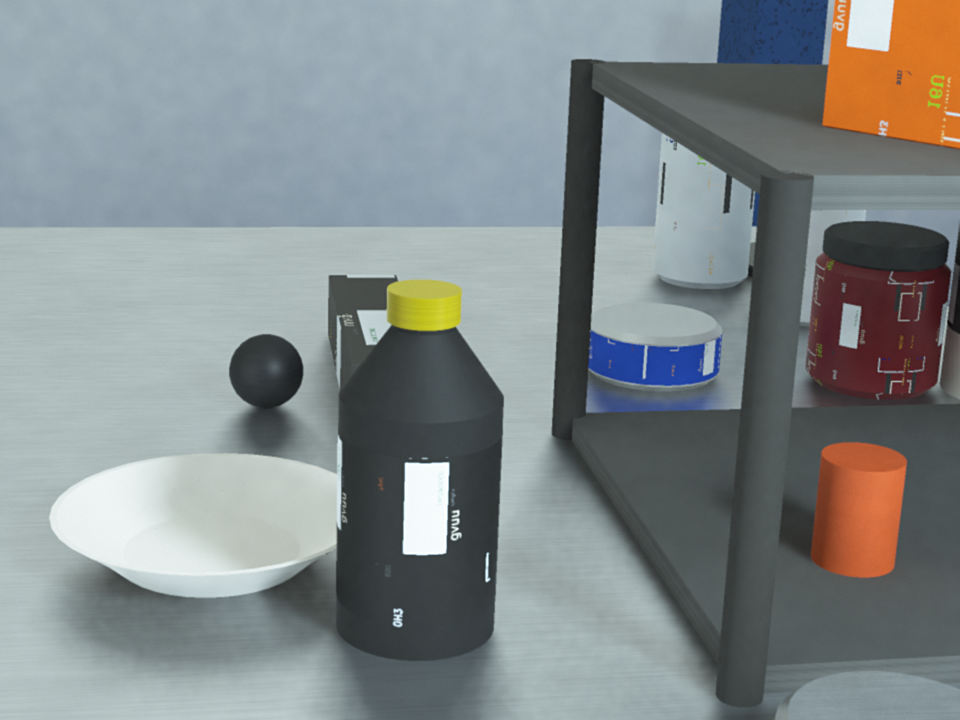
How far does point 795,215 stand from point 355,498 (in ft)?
0.686

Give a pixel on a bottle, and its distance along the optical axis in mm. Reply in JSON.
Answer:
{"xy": [418, 485], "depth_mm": 666}

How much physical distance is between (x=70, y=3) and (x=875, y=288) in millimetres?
3086

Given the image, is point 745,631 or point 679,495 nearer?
point 745,631

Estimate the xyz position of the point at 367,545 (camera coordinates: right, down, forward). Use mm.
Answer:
(-45, 75, 680)

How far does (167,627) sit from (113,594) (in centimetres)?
4.1

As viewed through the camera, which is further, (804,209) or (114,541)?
(114,541)

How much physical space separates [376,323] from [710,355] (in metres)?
0.207

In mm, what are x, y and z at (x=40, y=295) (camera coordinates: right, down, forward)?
(-310, -45, 1189)

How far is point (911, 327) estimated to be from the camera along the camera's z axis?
40.07 inches

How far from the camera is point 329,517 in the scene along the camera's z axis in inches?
31.23

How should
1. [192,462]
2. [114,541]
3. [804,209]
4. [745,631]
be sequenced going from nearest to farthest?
[804,209] < [745,631] < [114,541] < [192,462]

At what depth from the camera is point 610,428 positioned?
92.9cm

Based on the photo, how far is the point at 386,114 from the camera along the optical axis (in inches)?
155.05

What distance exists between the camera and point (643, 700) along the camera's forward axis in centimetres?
66.5

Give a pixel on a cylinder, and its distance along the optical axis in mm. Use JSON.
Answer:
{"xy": [858, 509], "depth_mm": 744}

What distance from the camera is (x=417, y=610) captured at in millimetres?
682

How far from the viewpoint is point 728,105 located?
2.502ft

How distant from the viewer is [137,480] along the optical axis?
32.11 inches
